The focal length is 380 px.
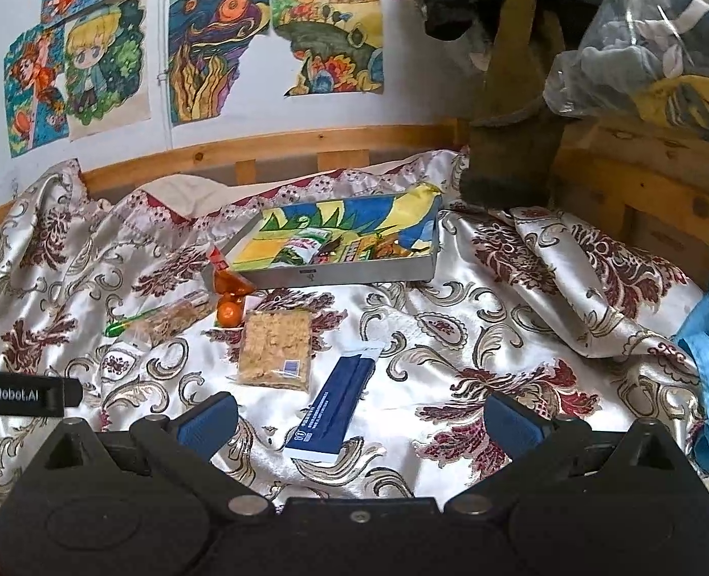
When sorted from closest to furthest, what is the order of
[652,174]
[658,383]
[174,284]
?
[658,383]
[652,174]
[174,284]

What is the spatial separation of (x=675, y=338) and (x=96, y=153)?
117.8 cm

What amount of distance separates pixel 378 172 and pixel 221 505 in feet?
2.689

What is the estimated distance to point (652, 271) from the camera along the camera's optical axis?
29.5 cm

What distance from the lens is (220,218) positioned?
764 millimetres

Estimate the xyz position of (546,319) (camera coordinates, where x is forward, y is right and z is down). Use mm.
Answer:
(373, 206, 32)

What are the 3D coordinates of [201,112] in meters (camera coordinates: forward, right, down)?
(0.806, -0.373, -0.431)

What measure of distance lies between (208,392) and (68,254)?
518 millimetres

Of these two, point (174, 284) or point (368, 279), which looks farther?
point (174, 284)

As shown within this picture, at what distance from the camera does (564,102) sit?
1.143 ft

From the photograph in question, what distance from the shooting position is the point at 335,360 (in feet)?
1.308

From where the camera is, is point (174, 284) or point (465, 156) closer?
point (174, 284)

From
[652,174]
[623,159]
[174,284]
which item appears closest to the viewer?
[652,174]

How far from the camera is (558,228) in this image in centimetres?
41.1

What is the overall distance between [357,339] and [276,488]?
205 millimetres

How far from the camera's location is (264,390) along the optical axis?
0.353 m

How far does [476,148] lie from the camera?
0.508 m

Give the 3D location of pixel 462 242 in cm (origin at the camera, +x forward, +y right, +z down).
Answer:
(54.7, 15.9, -6.8)

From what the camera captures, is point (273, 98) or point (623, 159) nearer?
point (623, 159)

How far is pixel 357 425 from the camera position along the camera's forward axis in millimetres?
292

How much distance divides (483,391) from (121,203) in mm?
735

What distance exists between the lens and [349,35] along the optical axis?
77.4 cm

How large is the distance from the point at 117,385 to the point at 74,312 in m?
0.194
